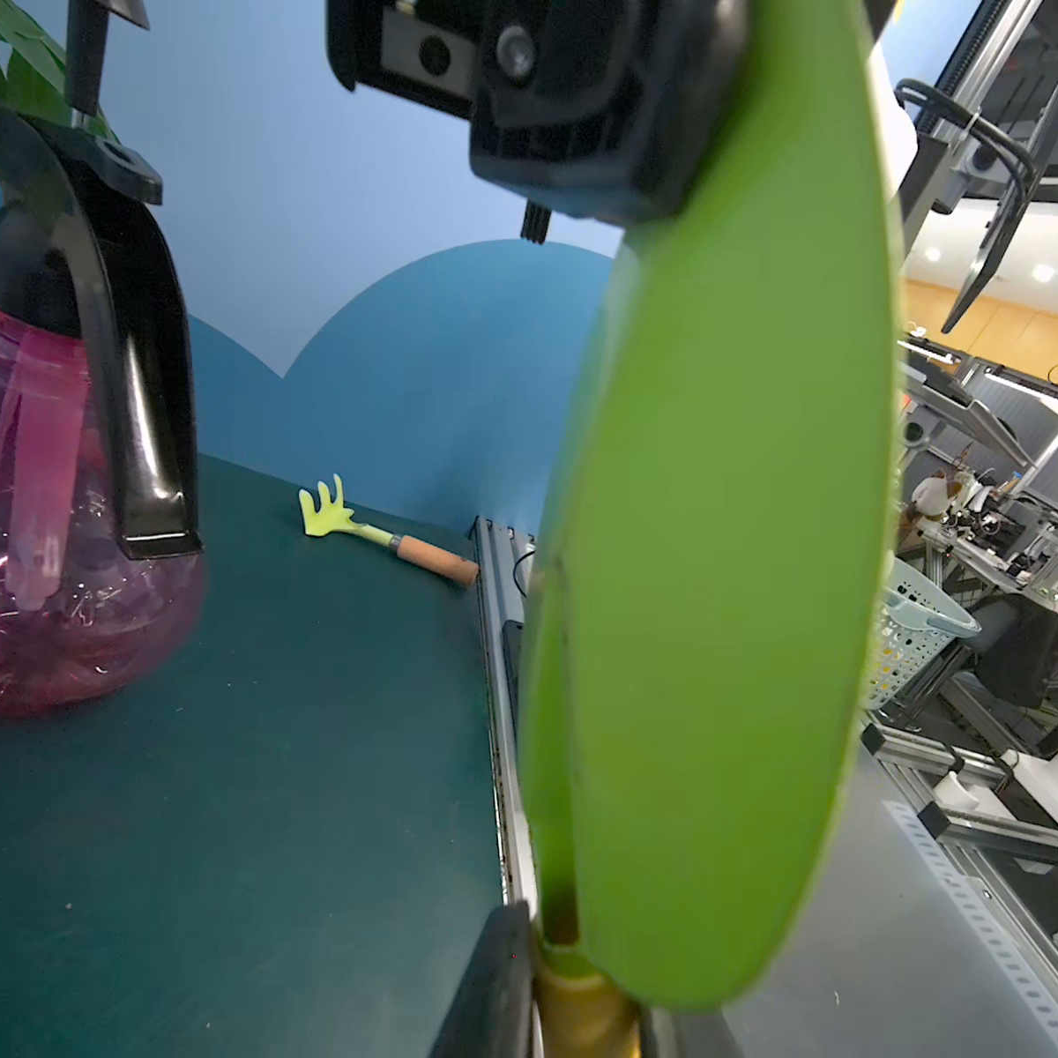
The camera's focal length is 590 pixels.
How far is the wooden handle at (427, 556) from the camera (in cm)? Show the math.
True size ≈ 8.1 cm
Endpoints: (397, 543), (476, 577)
Size in pixels = √((476 - 397)² + (577 - 543)²) = 86 px
Depth = focal length × true size / size in pixels = 590 × 8.1 / 86 = 55.6 cm
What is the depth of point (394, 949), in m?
0.300
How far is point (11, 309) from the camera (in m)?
0.229
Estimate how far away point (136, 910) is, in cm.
26.0
